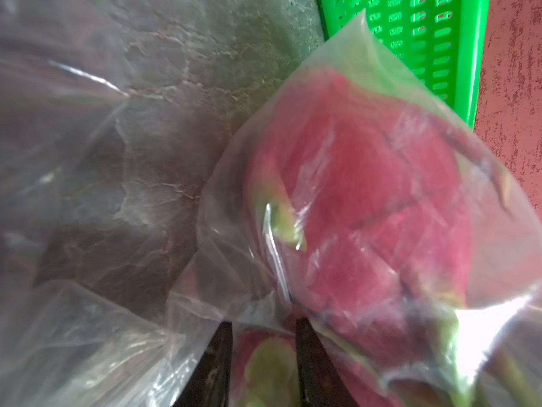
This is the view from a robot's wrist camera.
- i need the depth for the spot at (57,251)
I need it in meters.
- around 0.074 m
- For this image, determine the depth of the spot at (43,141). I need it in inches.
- around 2.7 in
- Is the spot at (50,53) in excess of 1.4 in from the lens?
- yes
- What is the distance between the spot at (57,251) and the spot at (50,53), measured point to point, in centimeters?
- around 5.9 cm
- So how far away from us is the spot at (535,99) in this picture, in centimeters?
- around 48.8 cm
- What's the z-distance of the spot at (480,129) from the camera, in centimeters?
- around 54.4 cm
